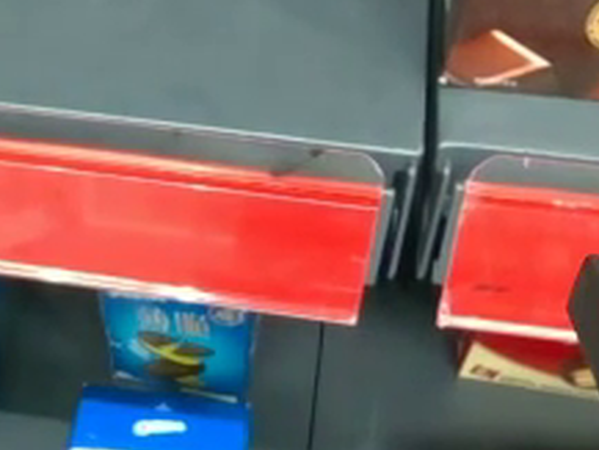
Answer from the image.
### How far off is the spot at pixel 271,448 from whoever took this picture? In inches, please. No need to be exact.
25 in

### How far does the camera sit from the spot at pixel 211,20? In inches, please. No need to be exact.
11 in

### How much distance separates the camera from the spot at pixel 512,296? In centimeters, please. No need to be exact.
28 cm

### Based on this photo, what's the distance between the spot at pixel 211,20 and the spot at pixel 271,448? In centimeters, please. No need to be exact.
43 cm

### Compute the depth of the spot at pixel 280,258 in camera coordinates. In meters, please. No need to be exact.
0.27 m

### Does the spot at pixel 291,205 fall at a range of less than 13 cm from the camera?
no

